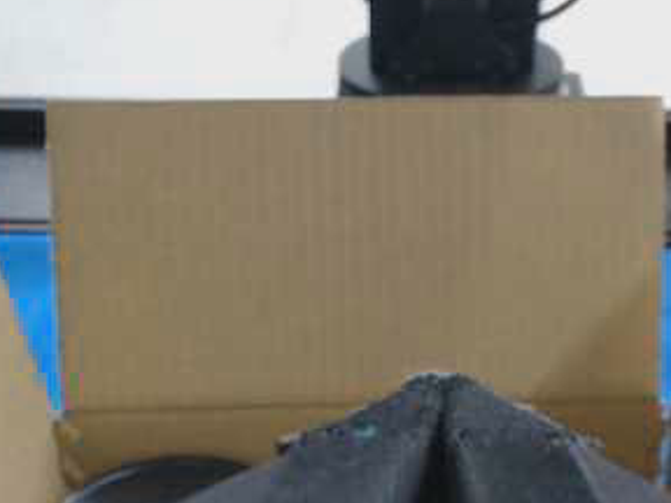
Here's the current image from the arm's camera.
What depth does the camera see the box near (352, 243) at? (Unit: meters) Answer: 0.47m or so.
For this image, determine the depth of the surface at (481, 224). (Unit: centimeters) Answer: That's 46cm.
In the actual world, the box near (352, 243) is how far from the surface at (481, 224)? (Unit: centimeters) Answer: Close to 4cm.
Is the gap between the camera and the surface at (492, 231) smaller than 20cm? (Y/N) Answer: N.
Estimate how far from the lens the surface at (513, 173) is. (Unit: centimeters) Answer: It's 46cm away.
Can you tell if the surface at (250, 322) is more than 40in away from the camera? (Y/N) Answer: N.
